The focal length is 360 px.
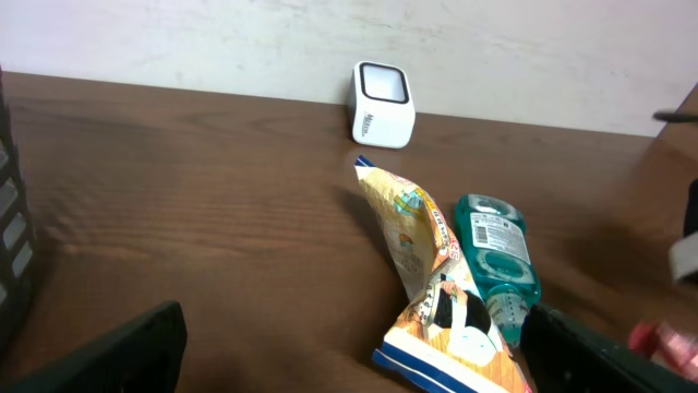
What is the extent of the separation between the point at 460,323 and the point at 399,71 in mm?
440

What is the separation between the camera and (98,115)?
1.435ft

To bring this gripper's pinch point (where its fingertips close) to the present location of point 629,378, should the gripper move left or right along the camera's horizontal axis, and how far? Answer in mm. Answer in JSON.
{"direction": "right", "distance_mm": 47}

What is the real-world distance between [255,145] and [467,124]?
41.5 centimetres

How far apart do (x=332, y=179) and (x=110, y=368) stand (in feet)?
1.212

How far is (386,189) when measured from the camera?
12.18 inches

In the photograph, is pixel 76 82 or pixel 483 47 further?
pixel 483 47

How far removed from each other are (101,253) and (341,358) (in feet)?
0.677

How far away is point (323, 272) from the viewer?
0.313 m

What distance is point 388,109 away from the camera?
49.6 cm

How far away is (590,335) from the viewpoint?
0.233ft

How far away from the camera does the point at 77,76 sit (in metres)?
0.501

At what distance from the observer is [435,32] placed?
0.587 meters

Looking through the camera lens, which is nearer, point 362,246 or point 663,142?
point 362,246

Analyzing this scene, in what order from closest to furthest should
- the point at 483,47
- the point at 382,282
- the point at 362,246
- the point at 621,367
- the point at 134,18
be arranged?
the point at 621,367 < the point at 382,282 < the point at 362,246 < the point at 134,18 < the point at 483,47

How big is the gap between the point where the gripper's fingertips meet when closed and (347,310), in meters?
0.200

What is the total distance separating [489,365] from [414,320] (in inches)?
1.79

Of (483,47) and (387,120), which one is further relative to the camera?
(483,47)

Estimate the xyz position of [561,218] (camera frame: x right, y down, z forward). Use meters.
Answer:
(0.281, 0.029, 0.471)

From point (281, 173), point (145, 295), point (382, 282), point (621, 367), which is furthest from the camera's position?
point (281, 173)

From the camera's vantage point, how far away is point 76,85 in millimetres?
485

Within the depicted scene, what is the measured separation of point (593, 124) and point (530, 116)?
0.189m

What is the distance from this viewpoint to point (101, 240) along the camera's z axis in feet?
0.952

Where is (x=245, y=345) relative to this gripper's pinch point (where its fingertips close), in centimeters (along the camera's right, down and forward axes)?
(-7.3, 7.0, 15.1)

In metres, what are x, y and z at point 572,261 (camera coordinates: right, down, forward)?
(0.252, 0.073, 0.401)

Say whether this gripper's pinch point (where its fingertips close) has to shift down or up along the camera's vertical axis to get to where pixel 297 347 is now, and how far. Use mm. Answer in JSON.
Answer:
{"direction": "down", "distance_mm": 74}

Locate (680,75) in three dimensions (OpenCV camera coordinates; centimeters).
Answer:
(72.8, -26.9, 77.8)
